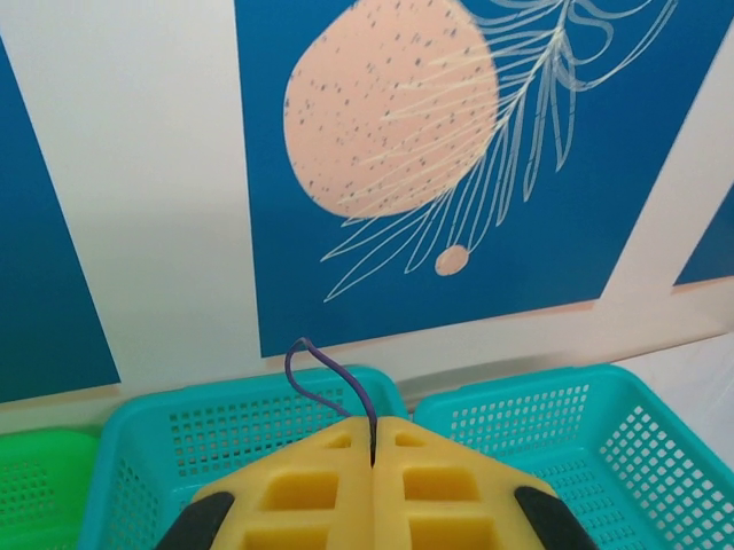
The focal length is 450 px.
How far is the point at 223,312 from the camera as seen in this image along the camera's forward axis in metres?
0.389

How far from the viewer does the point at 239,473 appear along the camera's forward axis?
70 millimetres

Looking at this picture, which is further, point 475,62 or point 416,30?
point 475,62

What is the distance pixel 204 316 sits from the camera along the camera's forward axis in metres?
0.386

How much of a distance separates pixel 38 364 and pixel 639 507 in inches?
22.71

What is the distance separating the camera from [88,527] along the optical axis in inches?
12.32

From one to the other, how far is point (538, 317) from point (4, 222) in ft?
1.689

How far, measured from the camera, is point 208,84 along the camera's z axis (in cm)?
28.4

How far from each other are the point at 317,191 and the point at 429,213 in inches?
4.16

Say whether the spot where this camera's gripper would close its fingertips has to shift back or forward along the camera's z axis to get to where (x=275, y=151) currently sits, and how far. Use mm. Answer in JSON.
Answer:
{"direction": "forward", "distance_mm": 230}

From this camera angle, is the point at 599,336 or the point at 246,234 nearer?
the point at 246,234

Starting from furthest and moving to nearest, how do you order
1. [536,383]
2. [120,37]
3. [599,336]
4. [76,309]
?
[599,336] → [536,383] → [76,309] → [120,37]

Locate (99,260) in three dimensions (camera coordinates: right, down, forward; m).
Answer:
(-0.196, -0.010, 0.327)

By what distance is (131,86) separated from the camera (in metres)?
0.271

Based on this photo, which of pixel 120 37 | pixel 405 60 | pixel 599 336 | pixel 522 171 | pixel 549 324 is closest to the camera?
pixel 120 37

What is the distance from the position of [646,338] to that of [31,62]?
0.750 meters

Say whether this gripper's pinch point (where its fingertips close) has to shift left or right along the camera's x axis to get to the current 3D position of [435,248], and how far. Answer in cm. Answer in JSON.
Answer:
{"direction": "right", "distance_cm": 6.2}

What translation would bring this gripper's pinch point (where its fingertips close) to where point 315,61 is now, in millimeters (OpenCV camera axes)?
(-36, -176, 204)

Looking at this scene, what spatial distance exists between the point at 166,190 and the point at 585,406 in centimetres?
47.1

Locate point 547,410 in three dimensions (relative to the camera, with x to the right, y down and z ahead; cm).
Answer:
(19.4, 14.7, 48.4)

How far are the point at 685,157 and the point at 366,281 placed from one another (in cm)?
35.6

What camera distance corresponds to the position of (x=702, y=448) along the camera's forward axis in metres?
0.413

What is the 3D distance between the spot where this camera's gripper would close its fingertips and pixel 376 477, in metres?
0.026

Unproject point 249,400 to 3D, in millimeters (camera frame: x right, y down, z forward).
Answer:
(-112, 120, 428)

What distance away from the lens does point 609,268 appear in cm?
52.8

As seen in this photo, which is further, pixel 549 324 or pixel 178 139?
pixel 549 324

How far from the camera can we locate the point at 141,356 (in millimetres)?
389
